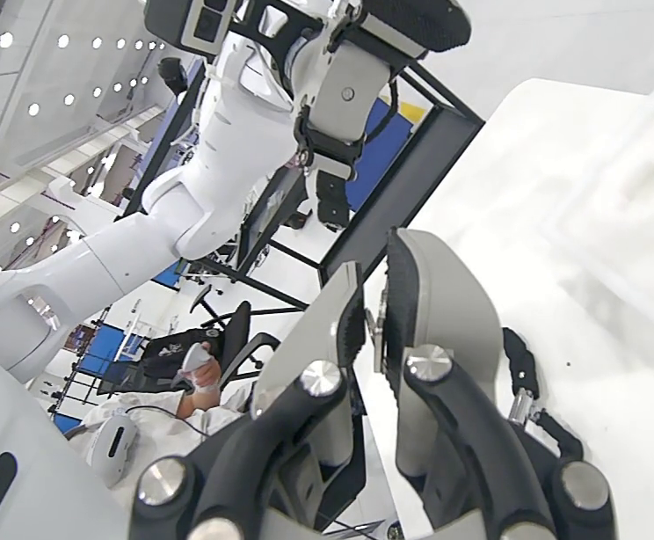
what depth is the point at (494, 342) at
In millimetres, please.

92mm

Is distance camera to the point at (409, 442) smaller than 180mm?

yes

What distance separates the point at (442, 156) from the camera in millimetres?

1276mm

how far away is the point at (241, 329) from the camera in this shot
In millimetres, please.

2262mm

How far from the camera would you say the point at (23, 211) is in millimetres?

5613mm

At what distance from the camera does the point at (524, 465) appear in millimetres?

65mm

